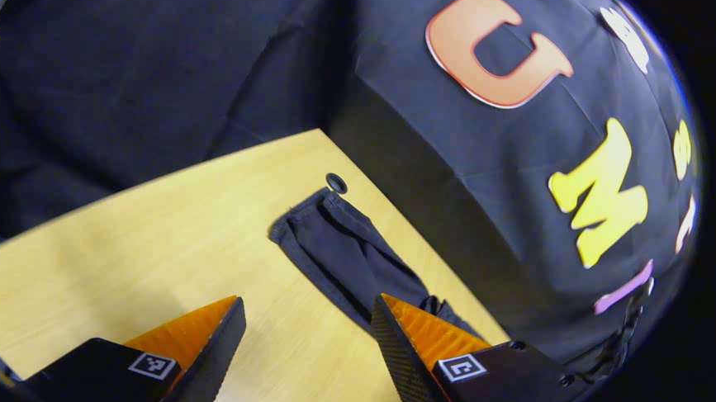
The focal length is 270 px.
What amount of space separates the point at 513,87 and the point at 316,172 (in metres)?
0.477

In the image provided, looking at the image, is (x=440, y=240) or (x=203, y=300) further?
(x=440, y=240)

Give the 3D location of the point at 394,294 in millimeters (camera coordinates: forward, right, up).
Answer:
(405, 63, -171)

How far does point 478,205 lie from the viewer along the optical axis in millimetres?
559

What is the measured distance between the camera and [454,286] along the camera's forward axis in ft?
2.079

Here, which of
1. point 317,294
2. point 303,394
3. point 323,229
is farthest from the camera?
point 323,229

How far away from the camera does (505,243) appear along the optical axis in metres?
0.574

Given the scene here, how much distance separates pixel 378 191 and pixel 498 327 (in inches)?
26.13

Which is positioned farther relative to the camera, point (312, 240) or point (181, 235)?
point (312, 240)

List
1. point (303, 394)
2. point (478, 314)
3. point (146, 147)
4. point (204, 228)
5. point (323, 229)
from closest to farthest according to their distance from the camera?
1. point (303, 394)
2. point (204, 228)
3. point (323, 229)
4. point (146, 147)
5. point (478, 314)

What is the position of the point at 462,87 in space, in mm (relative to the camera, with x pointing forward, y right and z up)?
(483, 232, 266)

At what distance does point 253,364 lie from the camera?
18.6cm

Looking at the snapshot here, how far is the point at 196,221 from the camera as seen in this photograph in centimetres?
24.5

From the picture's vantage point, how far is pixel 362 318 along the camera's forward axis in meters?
0.322

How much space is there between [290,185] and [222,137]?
35.4cm

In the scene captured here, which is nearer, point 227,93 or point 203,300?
point 203,300

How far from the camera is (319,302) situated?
298mm

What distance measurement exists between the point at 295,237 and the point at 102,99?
0.511 meters

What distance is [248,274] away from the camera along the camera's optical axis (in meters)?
0.253

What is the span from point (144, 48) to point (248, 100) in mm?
311

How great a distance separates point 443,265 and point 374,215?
27.2cm

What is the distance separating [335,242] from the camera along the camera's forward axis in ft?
1.243

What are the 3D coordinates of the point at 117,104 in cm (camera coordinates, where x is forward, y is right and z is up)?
(33.8, -48.5, 23.2)
